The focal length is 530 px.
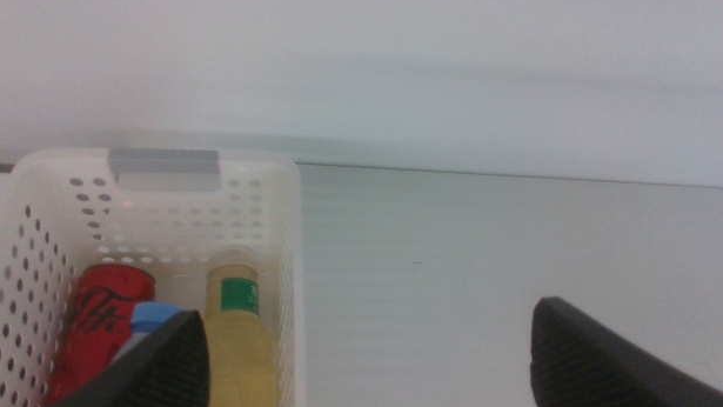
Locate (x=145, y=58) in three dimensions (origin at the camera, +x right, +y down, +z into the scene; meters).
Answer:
(-0.174, -0.117, 0.430)

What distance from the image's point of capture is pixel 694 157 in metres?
0.576

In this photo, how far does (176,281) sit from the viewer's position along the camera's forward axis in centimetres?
44.6

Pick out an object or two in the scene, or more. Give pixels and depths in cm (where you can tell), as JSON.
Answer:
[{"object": "blue-capped water bottle", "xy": [158, 319]}, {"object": "yellow tea bottle", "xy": [241, 353], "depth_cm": 36.0}, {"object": "red cola can", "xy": [104, 315], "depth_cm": 38.6}]

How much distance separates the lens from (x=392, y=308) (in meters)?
0.495

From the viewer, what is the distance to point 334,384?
44.4cm

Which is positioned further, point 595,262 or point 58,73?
point 595,262

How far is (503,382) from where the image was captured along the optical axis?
46.5 centimetres

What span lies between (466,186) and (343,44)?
0.771 feet

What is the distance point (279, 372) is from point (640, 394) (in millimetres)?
317

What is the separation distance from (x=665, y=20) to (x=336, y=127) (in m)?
0.286

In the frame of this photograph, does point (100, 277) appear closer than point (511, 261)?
Yes

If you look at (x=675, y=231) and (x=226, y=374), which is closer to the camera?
(x=226, y=374)

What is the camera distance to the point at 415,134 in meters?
0.528

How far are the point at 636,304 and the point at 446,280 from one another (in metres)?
0.190

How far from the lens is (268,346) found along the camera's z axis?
37.6 cm

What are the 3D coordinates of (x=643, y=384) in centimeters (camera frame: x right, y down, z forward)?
(4.3, 2.7, 8.1)

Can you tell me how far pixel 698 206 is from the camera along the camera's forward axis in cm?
61.1
